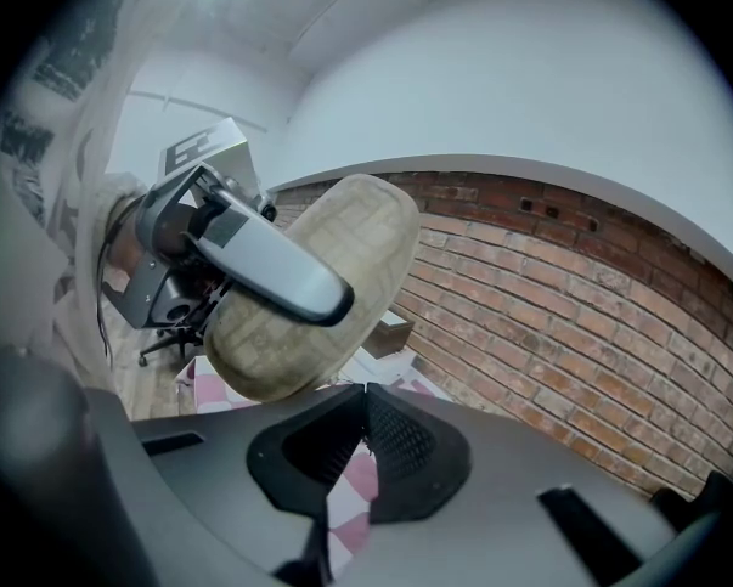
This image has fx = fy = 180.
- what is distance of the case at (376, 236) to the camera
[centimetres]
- Roughly 11.0cm.
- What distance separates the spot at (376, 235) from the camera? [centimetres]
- Roughly 11.0cm.
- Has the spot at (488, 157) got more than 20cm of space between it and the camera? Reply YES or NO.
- YES.
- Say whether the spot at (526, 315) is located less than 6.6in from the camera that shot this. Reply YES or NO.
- NO.
